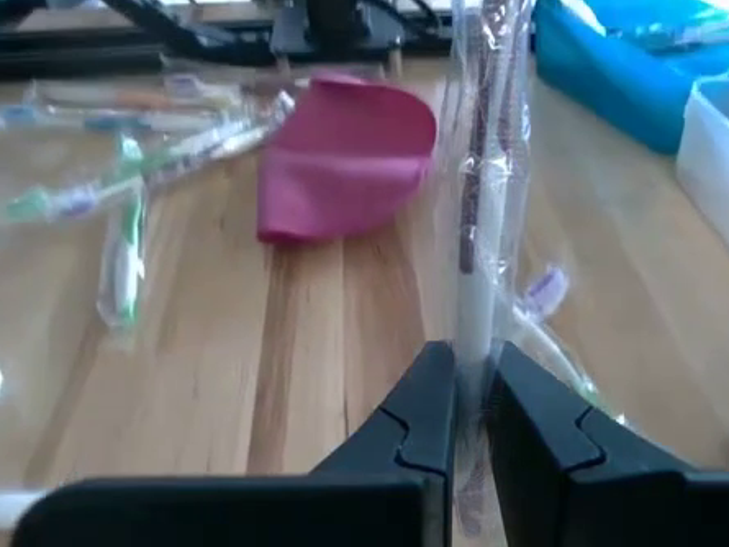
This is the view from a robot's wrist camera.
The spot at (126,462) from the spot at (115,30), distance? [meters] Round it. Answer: Roughly 0.47m in a straight line.
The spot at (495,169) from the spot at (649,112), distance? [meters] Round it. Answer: Roughly 0.35m in a straight line.
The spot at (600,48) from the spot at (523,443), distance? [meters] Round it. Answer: Roughly 0.41m in a straight line.
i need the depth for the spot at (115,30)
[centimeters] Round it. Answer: Maybe 56cm.
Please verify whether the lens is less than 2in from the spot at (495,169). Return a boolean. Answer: false
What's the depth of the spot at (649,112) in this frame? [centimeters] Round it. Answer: That's 37cm.
